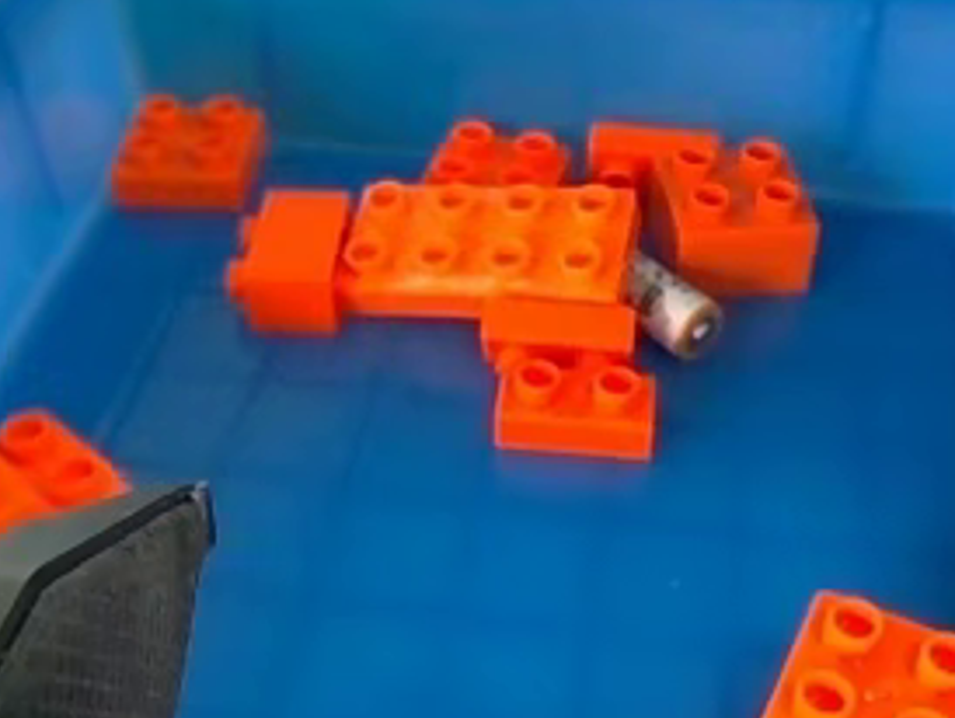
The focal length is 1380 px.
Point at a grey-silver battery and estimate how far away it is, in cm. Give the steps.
Location: (677, 315)
Edges: (627, 282), (714, 340)
Apparent size = √((714 - 627)² + (340 - 282)²) = 105 px
True size ≈ 2.1 cm
Distance from the camera = focal length · true size / apparent size = 1380 · 2.1 / 105 = 27.6 cm
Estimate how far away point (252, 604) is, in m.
0.229
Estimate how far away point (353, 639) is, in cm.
22.5
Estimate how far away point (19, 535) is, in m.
0.081
